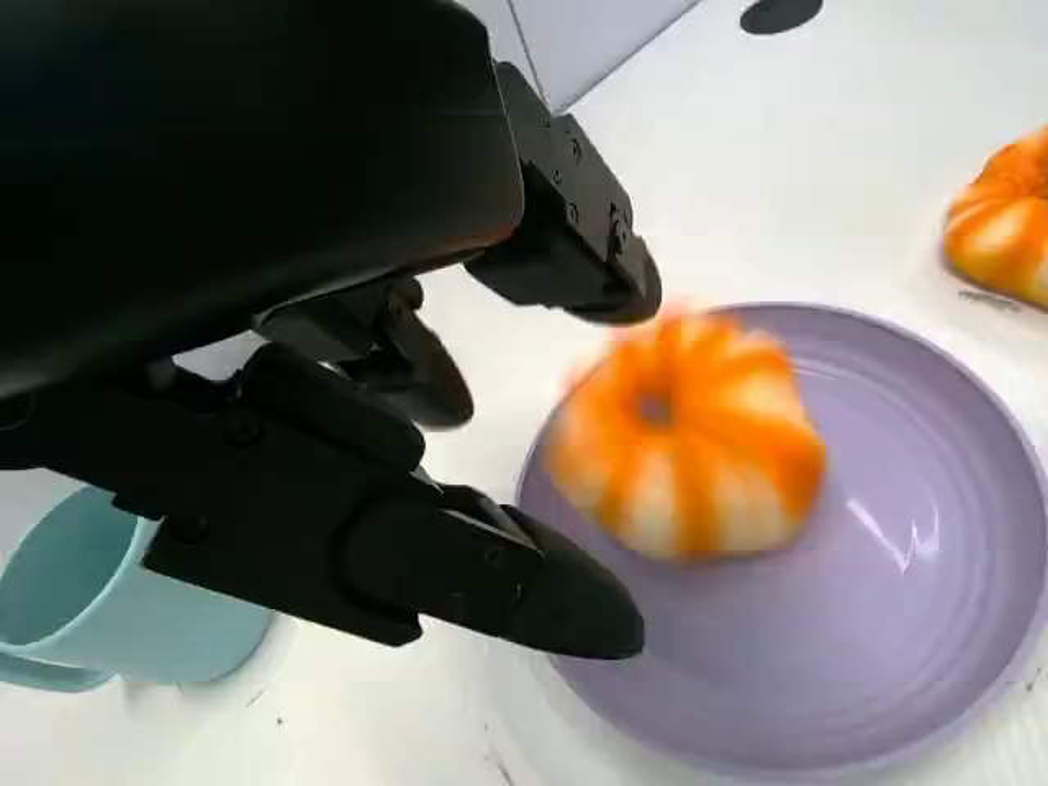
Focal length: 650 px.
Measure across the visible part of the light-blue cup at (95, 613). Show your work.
Physical size ≈ 10.1 cm
Endpoints: (14, 552), (183, 681)
Size in the image = √((183 - 14)² + (681 - 552)²) = 213 px
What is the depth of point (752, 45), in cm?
44.8
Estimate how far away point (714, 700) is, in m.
0.235
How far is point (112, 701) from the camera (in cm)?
34.9
